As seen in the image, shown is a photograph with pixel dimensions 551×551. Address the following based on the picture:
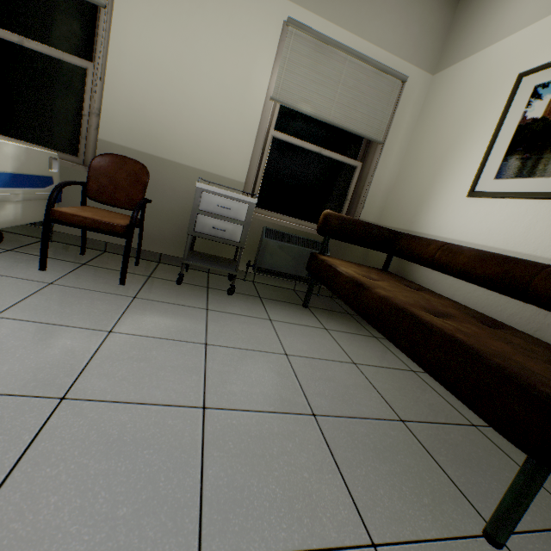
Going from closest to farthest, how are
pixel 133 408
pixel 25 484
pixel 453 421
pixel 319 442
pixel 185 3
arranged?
pixel 25 484 < pixel 133 408 < pixel 319 442 < pixel 453 421 < pixel 185 3

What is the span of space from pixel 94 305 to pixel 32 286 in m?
0.40

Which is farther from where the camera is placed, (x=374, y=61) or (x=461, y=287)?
(x=374, y=61)

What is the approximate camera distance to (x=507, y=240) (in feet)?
6.13

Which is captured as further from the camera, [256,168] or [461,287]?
[256,168]

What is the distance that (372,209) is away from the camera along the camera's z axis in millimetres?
3201

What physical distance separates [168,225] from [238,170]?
0.89 m

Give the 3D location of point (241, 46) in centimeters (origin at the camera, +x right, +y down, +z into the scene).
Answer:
(-30, -206, 247)

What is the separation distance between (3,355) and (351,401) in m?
1.57

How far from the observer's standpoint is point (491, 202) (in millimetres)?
2029

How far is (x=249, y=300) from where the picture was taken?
8.16ft

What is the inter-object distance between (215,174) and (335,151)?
1373mm

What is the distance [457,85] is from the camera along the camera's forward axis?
2561 mm

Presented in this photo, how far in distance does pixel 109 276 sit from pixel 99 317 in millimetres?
693

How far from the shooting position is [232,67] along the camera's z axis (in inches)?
98.4

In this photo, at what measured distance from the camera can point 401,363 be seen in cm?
209

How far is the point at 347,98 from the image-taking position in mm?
2754

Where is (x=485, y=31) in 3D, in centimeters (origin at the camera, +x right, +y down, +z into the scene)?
(182, -211, 238)

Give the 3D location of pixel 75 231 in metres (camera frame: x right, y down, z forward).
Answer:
(-1.89, -0.42, 2.60)

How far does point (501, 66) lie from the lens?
2.17 m

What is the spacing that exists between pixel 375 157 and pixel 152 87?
2281 mm

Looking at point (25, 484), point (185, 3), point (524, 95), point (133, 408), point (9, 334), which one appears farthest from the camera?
point (185, 3)

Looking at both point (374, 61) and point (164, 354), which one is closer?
point (164, 354)
